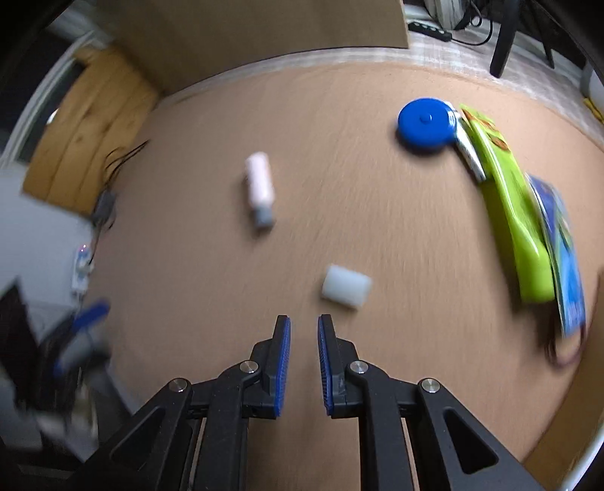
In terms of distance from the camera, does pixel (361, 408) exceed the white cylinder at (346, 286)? no
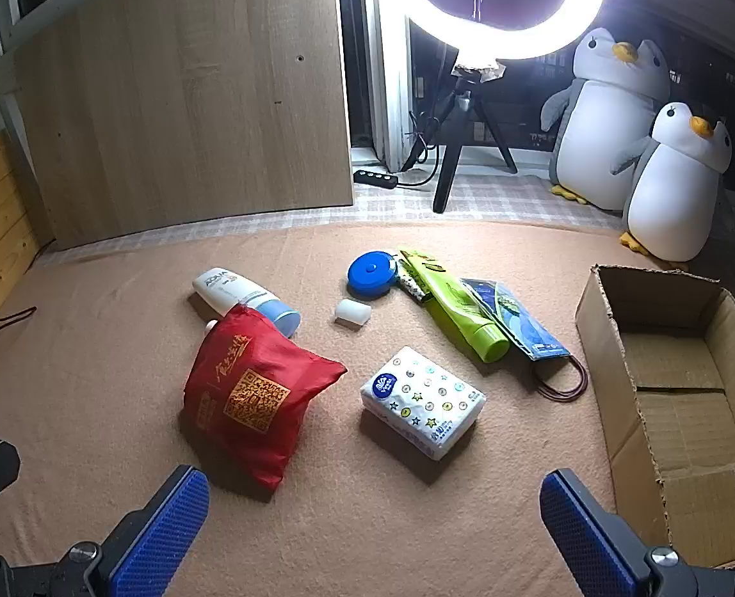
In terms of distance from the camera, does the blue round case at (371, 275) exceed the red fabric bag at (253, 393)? yes
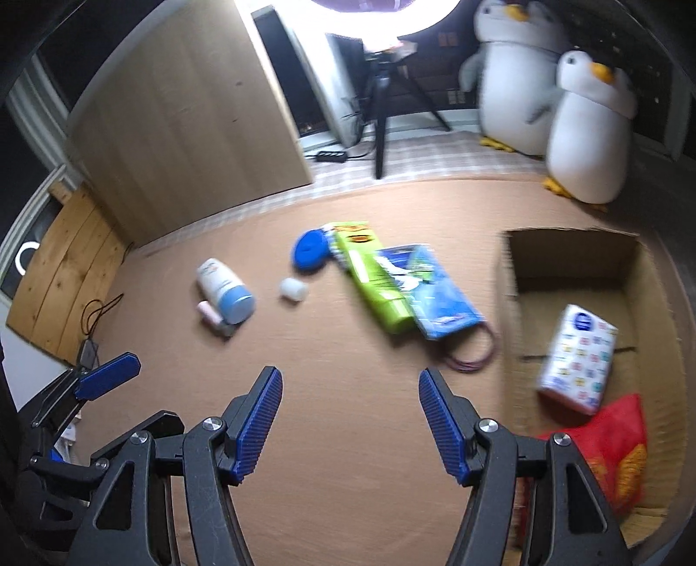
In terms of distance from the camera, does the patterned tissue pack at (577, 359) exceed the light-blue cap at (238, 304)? no
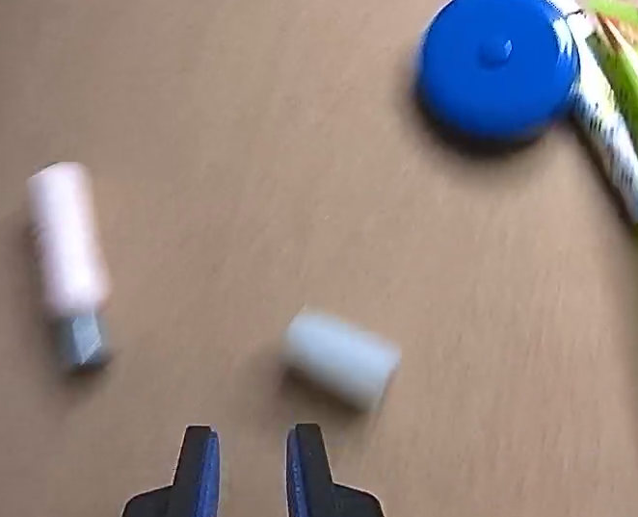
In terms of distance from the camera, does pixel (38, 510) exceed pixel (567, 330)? yes
